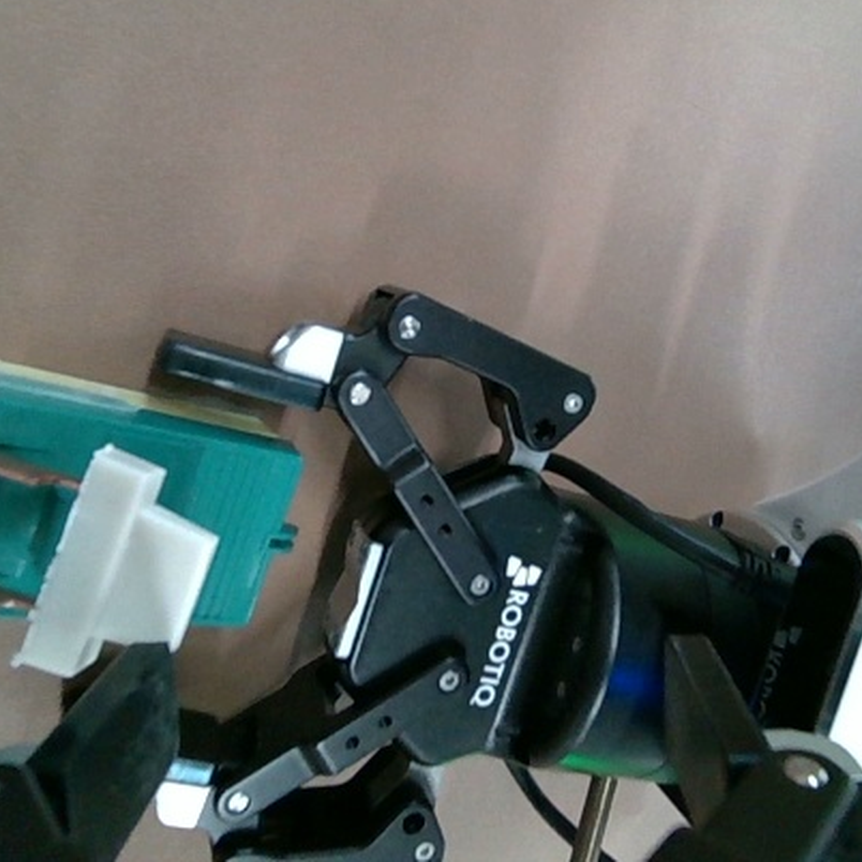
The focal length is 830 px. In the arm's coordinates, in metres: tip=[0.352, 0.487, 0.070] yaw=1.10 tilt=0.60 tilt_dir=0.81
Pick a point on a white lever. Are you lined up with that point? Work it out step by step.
White lever: pixel (108, 573)
Spot straight below the gripper: (277, 507)
Error right in the image ~ -0.052 m
Error up in the image ~ 0.026 m (measured in the arm's xy plane; from this camera angle, the point appears below the landing spot)
Image right, in the arm's axes = (cos(yaw), sin(yaw)) = (cos(1.10), sin(1.10)) = (0.454, 0.891)
Image up, in the arm's axes = (-sin(yaw), cos(yaw)) = (-0.891, 0.454)
Move = error right * image right + error up * image up = -0.052 * (0.454, 0.891) + 0.026 * (-0.891, 0.454) = (-0.047, -0.035) m
New position = tip + move = (0.352, 0.487) + (-0.047, -0.035) = (0.305, 0.452) m
Length of the move = sqrt((-0.047)**2 + (-0.035)**2) = 0.059 m
Lined up (within 0.02 m)? 0.059 >= 0.02, so no
